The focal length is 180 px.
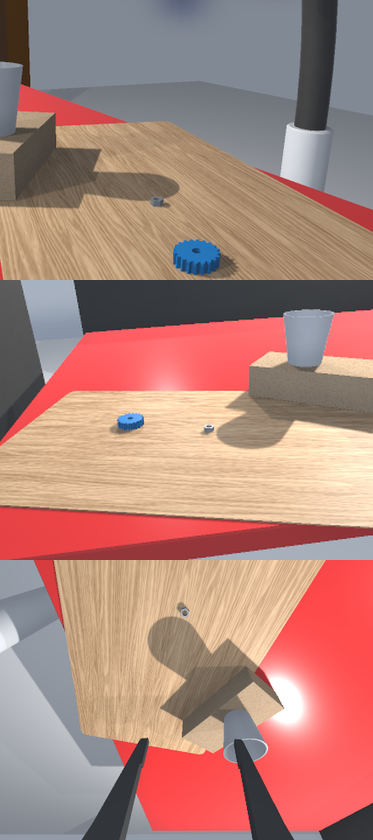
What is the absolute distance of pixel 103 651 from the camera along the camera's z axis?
352 mm

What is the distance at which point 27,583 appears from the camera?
0.877m

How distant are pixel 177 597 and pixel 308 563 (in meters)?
0.191

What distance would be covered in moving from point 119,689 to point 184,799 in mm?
651

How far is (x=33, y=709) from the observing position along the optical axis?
1397 mm

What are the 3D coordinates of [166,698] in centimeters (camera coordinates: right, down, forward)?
(-4.6, -0.3, 42.1)

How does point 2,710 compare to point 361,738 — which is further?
point 2,710

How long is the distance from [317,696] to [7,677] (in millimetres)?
1660

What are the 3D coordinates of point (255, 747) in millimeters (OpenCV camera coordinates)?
(136, 94, 344)

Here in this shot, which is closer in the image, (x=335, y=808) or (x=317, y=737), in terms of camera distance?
(x=317, y=737)

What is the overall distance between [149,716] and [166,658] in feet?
0.555

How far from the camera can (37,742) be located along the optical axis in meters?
1.666

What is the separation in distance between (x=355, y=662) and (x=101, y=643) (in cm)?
49.4

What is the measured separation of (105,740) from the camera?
5.343ft

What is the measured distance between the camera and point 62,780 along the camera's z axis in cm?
214.8

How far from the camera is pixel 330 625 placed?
30.6 cm

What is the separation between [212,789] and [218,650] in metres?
0.622

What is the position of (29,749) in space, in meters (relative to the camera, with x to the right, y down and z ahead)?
(-1.452, 0.462, 1.738)

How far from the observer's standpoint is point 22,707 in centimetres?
138.9

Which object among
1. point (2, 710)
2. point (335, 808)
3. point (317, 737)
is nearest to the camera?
point (317, 737)

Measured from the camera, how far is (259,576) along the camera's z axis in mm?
266

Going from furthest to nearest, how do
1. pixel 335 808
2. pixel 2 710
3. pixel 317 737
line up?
pixel 2 710
pixel 335 808
pixel 317 737
